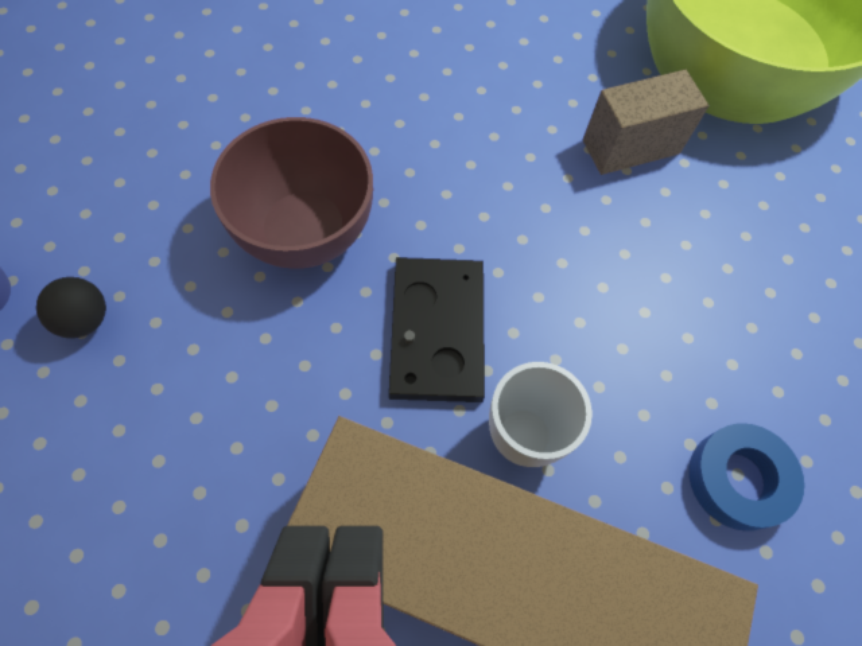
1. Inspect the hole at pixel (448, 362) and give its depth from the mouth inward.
0.6cm
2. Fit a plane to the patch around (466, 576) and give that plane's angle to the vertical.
90°
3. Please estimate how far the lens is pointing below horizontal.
66°
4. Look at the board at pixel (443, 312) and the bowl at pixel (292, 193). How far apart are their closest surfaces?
2.9cm
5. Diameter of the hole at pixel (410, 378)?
0.8cm
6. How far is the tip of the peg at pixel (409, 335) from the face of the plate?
0.7cm
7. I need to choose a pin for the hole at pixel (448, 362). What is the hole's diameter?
2.1cm
